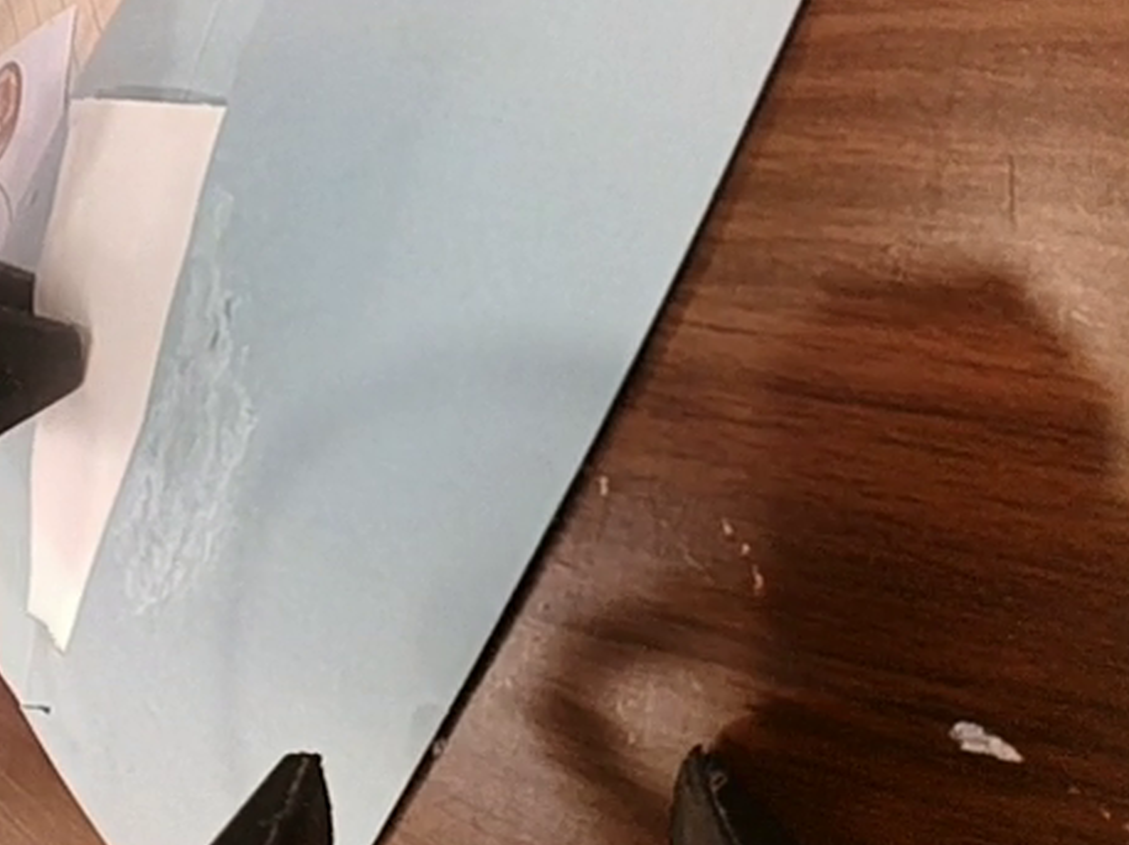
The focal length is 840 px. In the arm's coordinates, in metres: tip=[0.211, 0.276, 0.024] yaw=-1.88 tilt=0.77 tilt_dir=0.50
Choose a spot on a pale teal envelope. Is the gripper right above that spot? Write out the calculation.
Pale teal envelope: at (489, 89)
Going straight down, the gripper lands at: (562, 762)
Error right in the picture ≈ -0.009 m
Error up in the picture ≈ 0.093 m
Picture right, in the arm's axes = (cos(yaw), sin(yaw)) = (cos(-1.88), sin(-1.88)) = (-0.304, -0.953)
Picture up, in the arm's axes = (-sin(yaw), cos(yaw)) = (0.953, -0.304)
Move = error right × picture right + error up × picture up = -0.009 × (-0.304, -0.953) + 0.093 × (0.953, -0.304) = (0.091, -0.020) m
New position = tip + move = (0.211, 0.276) + (0.091, -0.020) = (0.302, 0.256) m
Distance to move = √(0.091² + (-0.020)²) = 0.093 m
Lined up (within 0.02 m)? 0.093 ≥ 0.02, so no
